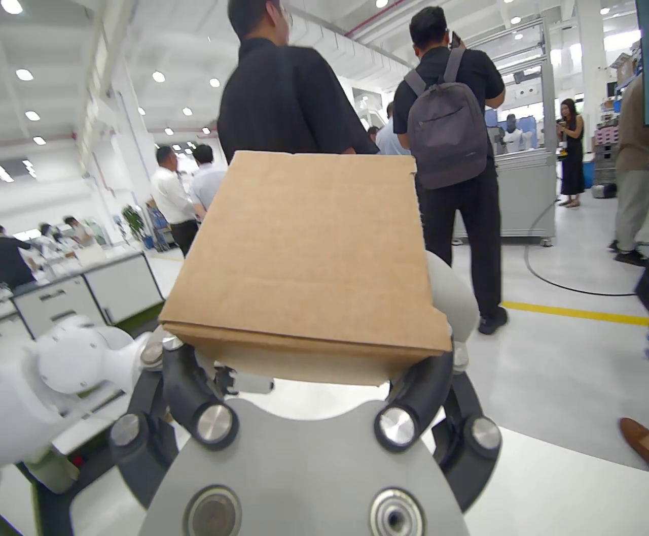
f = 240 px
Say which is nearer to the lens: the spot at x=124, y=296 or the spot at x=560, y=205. the spot at x=124, y=296
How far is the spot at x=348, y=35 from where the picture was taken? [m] 4.8 metres
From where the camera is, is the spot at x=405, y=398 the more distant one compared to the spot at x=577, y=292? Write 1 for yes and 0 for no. 0
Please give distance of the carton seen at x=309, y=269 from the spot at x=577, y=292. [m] 2.3 metres
